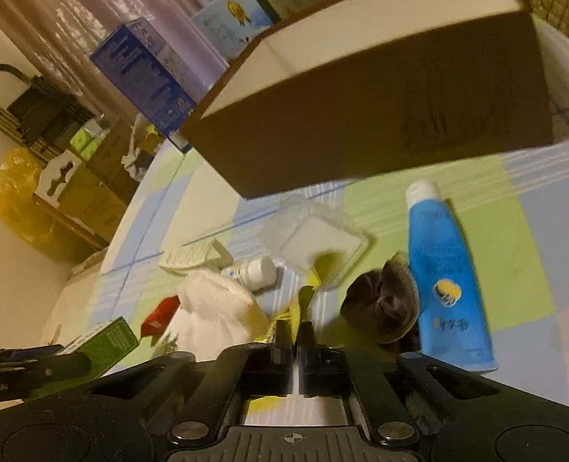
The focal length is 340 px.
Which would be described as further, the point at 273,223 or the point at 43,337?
the point at 43,337

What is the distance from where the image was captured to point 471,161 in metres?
0.26

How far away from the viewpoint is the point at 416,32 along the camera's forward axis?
0.19 metres

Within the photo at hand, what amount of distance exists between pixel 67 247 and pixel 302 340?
1.76m

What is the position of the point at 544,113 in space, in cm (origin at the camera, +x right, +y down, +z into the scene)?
(19.0, -8.9, 19.4)

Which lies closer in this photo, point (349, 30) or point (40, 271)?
point (349, 30)

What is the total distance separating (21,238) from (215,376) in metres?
1.82

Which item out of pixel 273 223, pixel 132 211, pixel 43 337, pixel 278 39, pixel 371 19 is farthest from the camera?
pixel 43 337

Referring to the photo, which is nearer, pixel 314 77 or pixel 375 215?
pixel 314 77

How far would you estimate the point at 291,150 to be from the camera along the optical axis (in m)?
0.33

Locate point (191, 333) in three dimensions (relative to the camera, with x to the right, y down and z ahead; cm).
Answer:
(-7.1, 7.6, 24.9)

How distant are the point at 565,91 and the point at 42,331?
6.383 feet

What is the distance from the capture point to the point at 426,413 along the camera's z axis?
0.06m

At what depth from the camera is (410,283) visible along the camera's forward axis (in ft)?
0.61

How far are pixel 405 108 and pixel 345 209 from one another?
0.350 feet

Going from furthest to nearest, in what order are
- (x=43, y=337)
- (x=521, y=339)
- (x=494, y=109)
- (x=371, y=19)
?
(x=43, y=337) > (x=371, y=19) > (x=494, y=109) > (x=521, y=339)

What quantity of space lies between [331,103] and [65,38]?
188.9 centimetres

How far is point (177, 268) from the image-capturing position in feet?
1.12

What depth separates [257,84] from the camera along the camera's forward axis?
458mm

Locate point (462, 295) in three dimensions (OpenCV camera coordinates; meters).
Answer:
(0.105, 0.037, 0.185)

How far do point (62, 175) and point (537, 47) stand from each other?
68.97 inches

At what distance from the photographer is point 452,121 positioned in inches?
9.30

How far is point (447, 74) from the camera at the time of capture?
20.6cm
